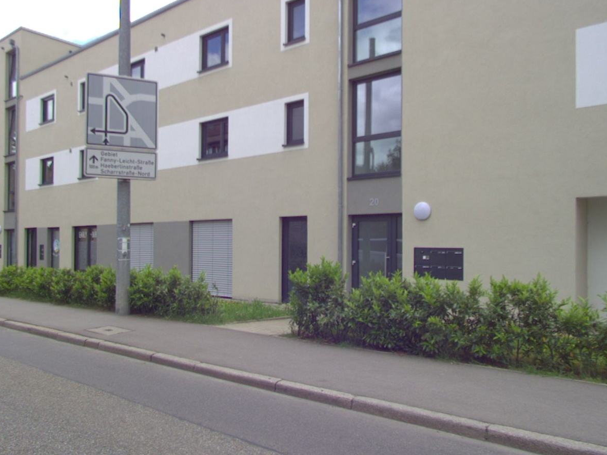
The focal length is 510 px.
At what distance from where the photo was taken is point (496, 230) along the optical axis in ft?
36.6

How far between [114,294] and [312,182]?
19.4 feet

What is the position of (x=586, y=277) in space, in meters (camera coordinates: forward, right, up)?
(10.81, 5.66, -0.98)

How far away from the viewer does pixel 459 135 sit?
11629mm

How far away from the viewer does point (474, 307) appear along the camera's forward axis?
6.63 m

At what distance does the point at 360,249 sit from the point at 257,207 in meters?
3.53

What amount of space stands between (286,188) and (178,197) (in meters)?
4.74

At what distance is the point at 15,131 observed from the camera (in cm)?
2652

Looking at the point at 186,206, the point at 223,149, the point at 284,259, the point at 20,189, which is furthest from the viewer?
the point at 20,189

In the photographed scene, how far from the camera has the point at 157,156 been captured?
35.6 ft

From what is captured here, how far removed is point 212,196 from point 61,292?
18.4 feet

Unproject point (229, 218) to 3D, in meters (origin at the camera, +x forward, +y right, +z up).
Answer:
(15.83, -2.33, 0.26)

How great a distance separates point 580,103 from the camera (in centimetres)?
1033

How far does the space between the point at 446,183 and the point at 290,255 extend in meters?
4.99

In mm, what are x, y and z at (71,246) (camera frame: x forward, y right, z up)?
(21604, -10130, -824)

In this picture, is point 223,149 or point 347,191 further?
point 223,149

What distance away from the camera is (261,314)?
10.7 m

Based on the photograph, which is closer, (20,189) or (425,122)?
(425,122)

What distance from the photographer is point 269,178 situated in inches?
587

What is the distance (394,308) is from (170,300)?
4995 mm

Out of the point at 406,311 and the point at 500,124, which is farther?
the point at 500,124

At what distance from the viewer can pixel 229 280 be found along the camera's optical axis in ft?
52.2

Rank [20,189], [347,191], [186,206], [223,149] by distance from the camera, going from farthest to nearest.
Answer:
[20,189] → [223,149] → [186,206] → [347,191]
